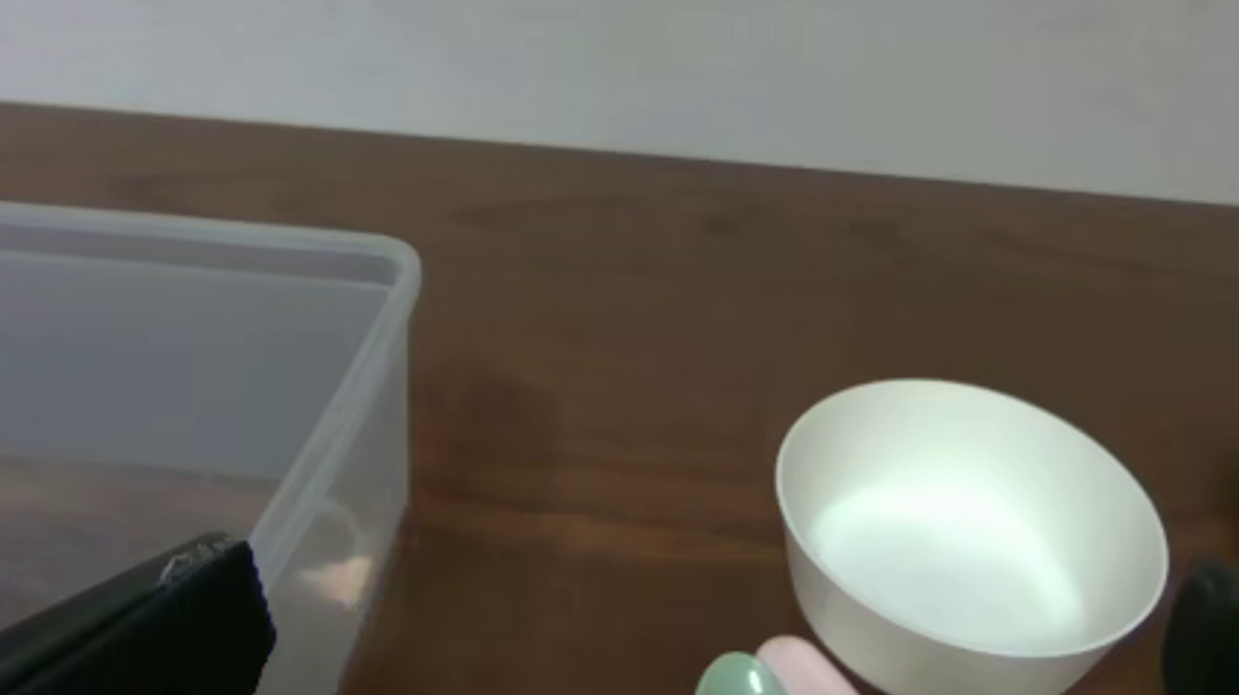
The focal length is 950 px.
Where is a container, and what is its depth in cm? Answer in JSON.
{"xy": [91, 385], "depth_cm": 32.5}
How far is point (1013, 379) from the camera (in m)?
0.431
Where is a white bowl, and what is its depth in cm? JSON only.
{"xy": [978, 548], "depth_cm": 33.9}
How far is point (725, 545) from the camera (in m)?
0.332
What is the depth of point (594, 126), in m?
0.593
